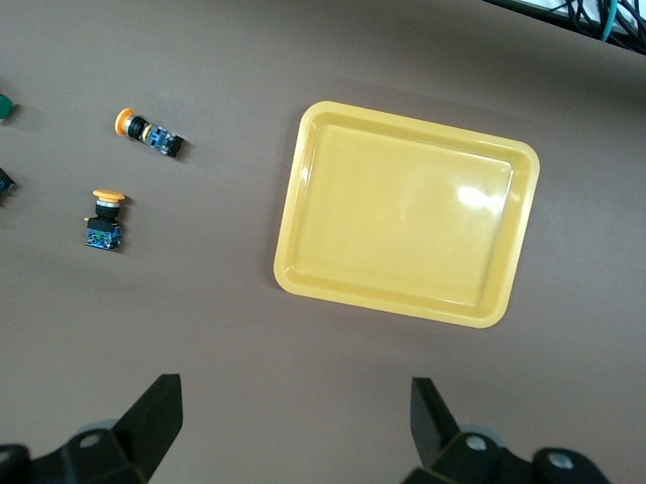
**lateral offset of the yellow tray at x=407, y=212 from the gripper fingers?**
Looks like 13.1 cm right.

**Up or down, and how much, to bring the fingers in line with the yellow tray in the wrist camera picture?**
Offset is 5.8 cm up.

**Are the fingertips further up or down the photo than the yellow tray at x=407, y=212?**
The fingertips are further down in the photo.

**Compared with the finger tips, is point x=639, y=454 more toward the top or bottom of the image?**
Point x=639, y=454 is closer to the bottom edge than the finger tips.

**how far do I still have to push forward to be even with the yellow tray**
That'd be 40.3 cm.

